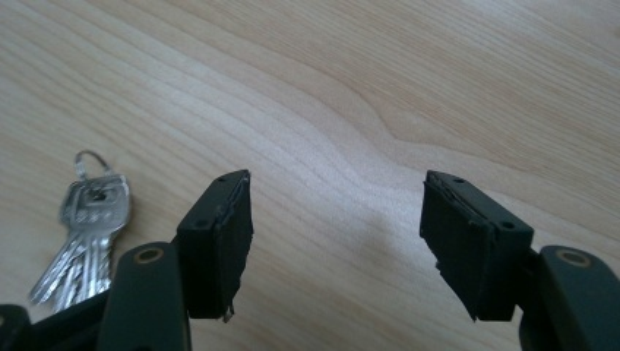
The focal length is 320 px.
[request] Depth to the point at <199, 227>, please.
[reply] Around 68 mm
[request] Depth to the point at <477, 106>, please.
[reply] Around 150 mm
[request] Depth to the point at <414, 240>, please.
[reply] Around 135 mm
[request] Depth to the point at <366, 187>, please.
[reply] Around 141 mm
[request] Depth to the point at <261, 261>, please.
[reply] Around 133 mm
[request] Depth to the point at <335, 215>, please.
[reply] Around 138 mm
